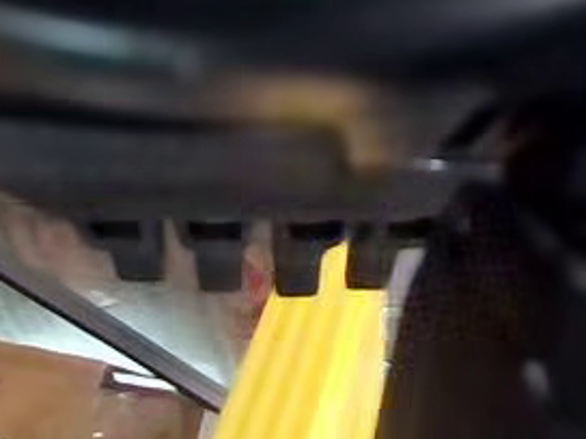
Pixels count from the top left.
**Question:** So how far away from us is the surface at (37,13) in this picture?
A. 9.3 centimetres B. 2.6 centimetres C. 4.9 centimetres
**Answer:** C

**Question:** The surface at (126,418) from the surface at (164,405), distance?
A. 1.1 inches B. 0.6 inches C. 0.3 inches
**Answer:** A

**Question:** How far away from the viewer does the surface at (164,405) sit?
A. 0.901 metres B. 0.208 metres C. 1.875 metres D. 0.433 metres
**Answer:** D

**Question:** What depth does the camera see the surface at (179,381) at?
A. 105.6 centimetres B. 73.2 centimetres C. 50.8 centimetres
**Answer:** C

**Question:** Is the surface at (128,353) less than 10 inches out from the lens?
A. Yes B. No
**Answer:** B

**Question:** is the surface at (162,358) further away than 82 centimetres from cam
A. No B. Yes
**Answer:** A

